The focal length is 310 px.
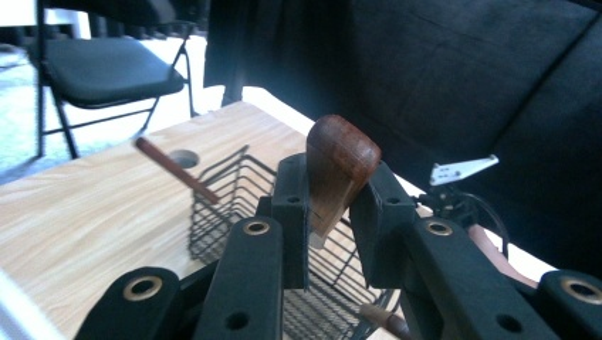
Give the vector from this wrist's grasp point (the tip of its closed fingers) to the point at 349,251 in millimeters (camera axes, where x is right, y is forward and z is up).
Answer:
(59, 321, -107)

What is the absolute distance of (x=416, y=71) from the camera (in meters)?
1.218

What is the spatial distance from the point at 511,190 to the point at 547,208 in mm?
131

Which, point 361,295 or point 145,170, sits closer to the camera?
point 361,295

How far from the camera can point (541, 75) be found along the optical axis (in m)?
1.013

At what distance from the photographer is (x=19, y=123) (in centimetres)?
126.3

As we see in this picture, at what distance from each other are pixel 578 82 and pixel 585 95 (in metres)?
0.046

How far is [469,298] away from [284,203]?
0.143ft

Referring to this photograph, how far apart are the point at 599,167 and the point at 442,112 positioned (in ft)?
1.720

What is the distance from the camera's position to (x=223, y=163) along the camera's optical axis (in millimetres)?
512

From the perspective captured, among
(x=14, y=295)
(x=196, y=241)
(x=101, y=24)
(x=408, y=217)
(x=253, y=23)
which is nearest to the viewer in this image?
(x=408, y=217)

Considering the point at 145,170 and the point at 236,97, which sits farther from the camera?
the point at 236,97

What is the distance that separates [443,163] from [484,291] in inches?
53.23

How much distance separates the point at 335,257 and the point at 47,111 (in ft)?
4.899

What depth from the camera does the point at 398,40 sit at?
1218 mm

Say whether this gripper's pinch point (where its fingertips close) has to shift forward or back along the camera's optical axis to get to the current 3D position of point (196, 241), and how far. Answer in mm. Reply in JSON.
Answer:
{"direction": "forward", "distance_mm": 270}

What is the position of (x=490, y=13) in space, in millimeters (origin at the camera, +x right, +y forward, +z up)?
(644, 1038, 535)

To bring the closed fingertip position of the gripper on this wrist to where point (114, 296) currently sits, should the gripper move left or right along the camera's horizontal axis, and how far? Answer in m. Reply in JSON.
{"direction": "left", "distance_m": 0.042}

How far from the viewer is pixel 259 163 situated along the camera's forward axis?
335 mm

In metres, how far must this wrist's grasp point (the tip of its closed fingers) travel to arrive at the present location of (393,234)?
0.039

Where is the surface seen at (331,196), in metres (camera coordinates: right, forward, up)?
(0.009, 0.094, -0.008)

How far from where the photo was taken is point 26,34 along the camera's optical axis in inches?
64.50

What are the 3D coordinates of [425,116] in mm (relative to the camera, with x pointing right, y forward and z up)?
(508, 1258, 219)

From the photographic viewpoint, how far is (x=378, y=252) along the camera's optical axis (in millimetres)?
80

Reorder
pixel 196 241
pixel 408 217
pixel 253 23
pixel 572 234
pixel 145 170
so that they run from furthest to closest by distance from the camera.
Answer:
1. pixel 253 23
2. pixel 572 234
3. pixel 145 170
4. pixel 196 241
5. pixel 408 217

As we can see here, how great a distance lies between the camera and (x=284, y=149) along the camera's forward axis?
1.943 ft

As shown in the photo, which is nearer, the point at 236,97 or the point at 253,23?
the point at 253,23
